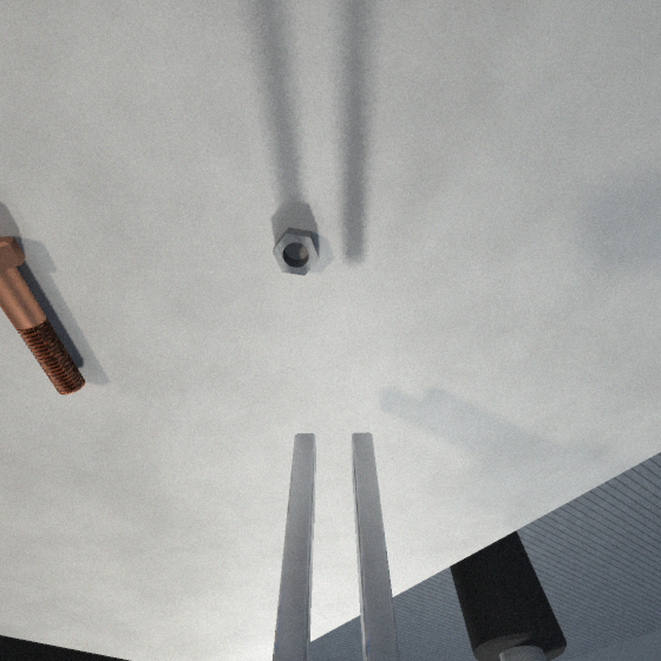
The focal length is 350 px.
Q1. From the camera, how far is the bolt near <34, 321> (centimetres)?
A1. ~14.9 cm

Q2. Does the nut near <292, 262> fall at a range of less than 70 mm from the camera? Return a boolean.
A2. false

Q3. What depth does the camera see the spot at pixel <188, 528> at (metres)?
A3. ~0.258 m

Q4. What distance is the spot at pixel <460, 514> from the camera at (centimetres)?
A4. ~25.2 cm

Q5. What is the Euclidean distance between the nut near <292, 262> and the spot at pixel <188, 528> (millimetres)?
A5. ~224 mm

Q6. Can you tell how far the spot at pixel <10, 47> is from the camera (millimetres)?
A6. ~111 mm

